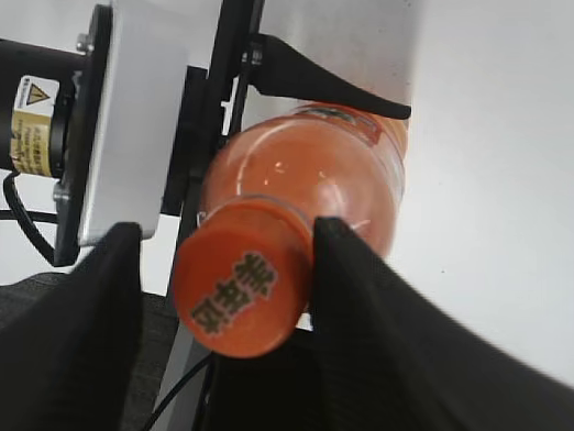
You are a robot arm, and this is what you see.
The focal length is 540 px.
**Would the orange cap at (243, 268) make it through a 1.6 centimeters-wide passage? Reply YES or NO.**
NO

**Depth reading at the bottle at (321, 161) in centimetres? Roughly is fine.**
15 centimeters or so.

